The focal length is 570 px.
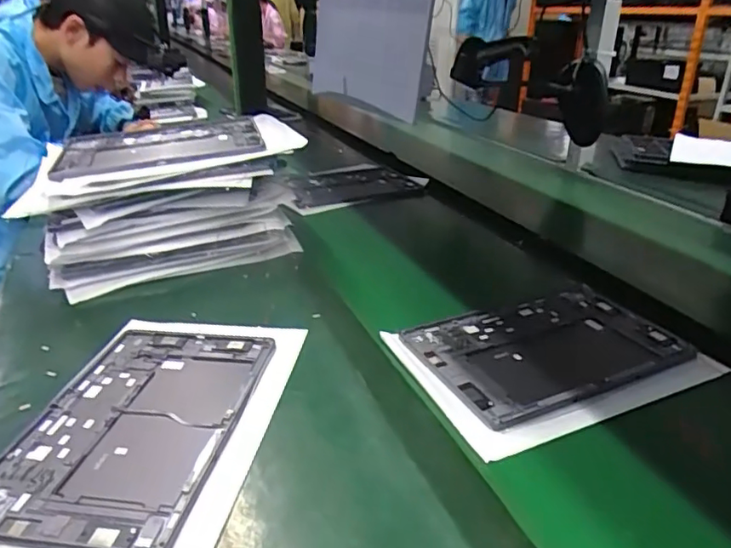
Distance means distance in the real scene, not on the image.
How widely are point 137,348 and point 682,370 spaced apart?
0.538 metres

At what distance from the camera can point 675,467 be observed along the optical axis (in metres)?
0.466

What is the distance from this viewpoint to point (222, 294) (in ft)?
2.436

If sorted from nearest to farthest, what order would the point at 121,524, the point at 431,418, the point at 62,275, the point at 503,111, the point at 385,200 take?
the point at 121,524 < the point at 431,418 < the point at 62,275 < the point at 385,200 < the point at 503,111

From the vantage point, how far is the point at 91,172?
2.222 ft

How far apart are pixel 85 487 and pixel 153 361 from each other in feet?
0.541

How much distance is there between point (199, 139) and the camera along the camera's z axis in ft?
2.594

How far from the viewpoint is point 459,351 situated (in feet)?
1.888

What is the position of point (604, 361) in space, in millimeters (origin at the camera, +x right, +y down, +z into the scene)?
(235, 86, 558)

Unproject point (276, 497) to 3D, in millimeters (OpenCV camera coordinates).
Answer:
(-64, 159, 404)

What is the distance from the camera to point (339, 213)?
0.995 metres

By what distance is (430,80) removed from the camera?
83.61 inches

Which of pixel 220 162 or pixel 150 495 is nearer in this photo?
pixel 150 495

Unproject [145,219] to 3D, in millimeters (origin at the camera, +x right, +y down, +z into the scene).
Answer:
(-273, -68, 702)

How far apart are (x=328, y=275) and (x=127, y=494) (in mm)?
405

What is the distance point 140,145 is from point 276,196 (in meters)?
0.202

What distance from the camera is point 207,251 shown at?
2.447 feet

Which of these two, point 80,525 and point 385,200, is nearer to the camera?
point 80,525

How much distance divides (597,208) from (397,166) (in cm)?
43.9

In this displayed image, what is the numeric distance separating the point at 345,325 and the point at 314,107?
200.6cm

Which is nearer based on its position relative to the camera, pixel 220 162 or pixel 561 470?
pixel 561 470

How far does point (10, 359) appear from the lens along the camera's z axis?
128.0 centimetres

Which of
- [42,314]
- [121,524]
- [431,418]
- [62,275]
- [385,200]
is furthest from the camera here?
[42,314]
